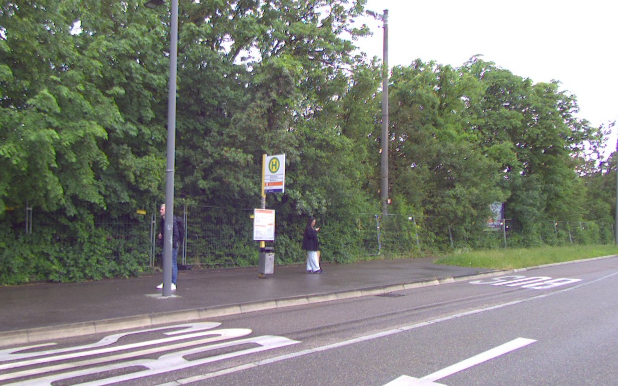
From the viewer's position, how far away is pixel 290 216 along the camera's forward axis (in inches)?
744

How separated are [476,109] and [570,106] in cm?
743

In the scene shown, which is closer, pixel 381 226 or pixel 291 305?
pixel 291 305

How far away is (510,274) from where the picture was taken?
18243 mm

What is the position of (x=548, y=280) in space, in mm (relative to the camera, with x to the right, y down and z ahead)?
(7224, 2630, 16062)

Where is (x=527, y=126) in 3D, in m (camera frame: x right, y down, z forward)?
(15.07, -4.36, 37.28)

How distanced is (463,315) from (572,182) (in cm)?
3736

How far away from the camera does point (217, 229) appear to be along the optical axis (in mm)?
16247

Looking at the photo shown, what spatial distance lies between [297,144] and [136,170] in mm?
7430

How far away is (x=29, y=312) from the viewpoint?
717 cm

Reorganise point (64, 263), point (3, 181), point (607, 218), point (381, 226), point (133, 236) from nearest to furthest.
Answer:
1. point (3, 181)
2. point (64, 263)
3. point (133, 236)
4. point (381, 226)
5. point (607, 218)

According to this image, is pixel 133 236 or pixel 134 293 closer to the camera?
pixel 134 293

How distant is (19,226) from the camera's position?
12.6 meters

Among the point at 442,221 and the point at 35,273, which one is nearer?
the point at 35,273

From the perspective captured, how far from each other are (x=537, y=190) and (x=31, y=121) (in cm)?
3238

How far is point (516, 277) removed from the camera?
55.8ft

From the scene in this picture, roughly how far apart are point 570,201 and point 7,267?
45.0 meters

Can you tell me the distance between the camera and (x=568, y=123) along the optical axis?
3774cm

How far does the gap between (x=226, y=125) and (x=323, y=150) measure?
349 cm

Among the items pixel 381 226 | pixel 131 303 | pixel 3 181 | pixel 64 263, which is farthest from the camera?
pixel 381 226

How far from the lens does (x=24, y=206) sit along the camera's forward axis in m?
11.1

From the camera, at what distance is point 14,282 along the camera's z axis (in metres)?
10.4

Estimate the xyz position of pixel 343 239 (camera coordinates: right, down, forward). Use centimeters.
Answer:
(134, 179, 1996)
